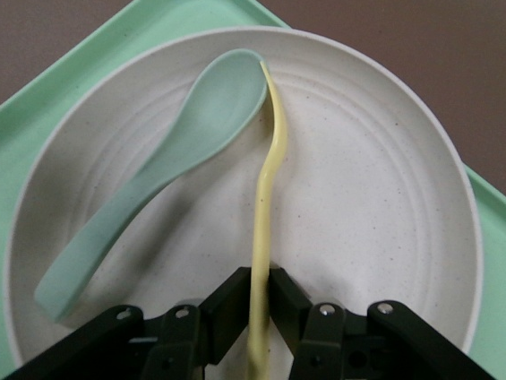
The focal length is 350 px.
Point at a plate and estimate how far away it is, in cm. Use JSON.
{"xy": [376, 219], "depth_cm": 16.5}
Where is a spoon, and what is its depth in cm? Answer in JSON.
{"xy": [227, 95], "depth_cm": 17.5}
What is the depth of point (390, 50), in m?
0.20
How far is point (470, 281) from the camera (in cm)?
13.6
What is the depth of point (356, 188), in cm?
17.0
